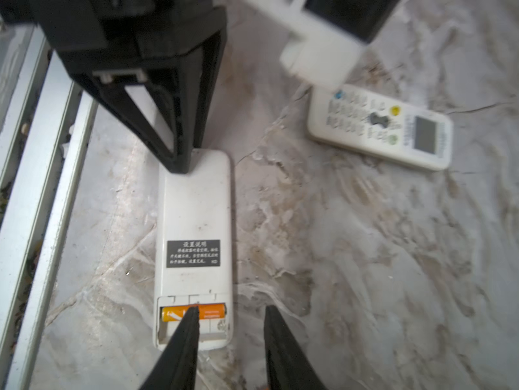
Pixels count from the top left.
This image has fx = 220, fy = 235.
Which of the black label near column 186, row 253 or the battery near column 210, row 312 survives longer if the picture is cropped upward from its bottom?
The black label.
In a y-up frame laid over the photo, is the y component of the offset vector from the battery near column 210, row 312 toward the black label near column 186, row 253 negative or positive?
Positive.
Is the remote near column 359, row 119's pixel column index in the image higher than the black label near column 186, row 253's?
Yes.
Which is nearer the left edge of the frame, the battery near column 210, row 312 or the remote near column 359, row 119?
The battery.
